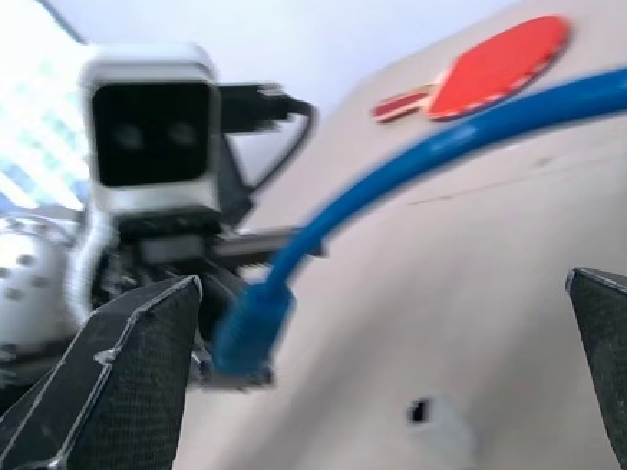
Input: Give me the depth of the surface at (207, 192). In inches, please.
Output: Roughly 8.7 inches.
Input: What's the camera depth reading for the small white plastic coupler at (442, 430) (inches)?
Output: Roughly 9.3 inches from the viewpoint.
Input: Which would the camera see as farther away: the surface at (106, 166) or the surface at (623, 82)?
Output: That would be the surface at (106, 166).
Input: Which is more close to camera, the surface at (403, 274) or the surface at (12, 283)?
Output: Going with the surface at (12, 283).
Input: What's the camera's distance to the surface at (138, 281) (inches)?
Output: That's 7.9 inches.
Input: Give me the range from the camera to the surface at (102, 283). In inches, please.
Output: I'd say 8.0 inches.
